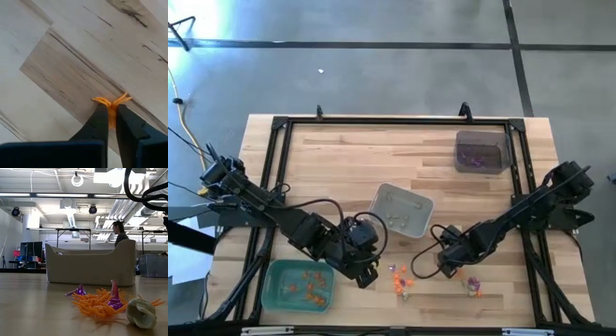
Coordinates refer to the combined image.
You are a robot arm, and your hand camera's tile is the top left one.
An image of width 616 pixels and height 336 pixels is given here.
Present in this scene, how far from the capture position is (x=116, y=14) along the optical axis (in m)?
0.080

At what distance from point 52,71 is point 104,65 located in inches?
1.28

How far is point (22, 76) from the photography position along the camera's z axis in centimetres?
10.0

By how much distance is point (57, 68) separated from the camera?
0.095 metres

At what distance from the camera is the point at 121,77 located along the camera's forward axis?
90 mm

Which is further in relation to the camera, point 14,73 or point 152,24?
point 14,73

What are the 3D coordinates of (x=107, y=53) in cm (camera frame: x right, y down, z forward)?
(1.4, -1.8, 8.7)

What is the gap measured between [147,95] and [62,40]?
61mm

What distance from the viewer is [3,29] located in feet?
0.306

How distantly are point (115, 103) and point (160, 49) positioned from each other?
0.136ft

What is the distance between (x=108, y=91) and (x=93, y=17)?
0.043 m

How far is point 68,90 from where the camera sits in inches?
3.85

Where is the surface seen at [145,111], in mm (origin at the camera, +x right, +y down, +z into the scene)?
(39, 18, 93)

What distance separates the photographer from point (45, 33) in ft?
0.294

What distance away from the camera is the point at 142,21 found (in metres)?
0.079
